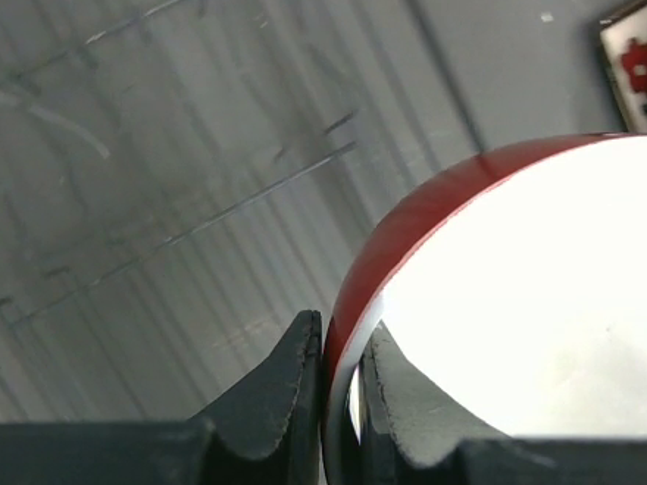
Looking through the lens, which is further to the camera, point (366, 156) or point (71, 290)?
point (366, 156)

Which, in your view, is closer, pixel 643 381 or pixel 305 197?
pixel 643 381

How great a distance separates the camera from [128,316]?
1.063 feet

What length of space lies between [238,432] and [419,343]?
9.7 centimetres

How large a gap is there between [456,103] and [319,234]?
0.387 ft

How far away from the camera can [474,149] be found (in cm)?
35.9

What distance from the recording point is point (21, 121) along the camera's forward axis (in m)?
0.308

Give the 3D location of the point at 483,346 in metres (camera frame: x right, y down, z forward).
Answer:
(0.048, 0.031, 0.170)

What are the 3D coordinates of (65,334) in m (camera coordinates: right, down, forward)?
(-0.142, 0.051, 0.318)

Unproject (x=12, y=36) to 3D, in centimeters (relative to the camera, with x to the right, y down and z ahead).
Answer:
(-16.3, -10.8, 30.4)

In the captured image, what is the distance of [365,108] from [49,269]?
20.1 cm

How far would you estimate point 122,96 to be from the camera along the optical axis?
0.317 meters

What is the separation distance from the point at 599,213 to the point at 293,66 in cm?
22.5

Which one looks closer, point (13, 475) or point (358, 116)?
point (13, 475)

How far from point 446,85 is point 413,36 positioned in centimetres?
3.6

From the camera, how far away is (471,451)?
3.3cm

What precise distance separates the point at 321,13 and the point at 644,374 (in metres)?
0.262

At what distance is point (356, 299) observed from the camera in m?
0.113

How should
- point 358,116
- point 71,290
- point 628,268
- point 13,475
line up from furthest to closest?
point 358,116 > point 71,290 > point 628,268 > point 13,475

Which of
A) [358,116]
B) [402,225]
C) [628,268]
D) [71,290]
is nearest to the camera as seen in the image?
[402,225]

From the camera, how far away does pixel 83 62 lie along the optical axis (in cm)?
31.2

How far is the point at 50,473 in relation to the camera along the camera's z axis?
0.033 metres

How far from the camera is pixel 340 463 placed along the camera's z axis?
0.116 m
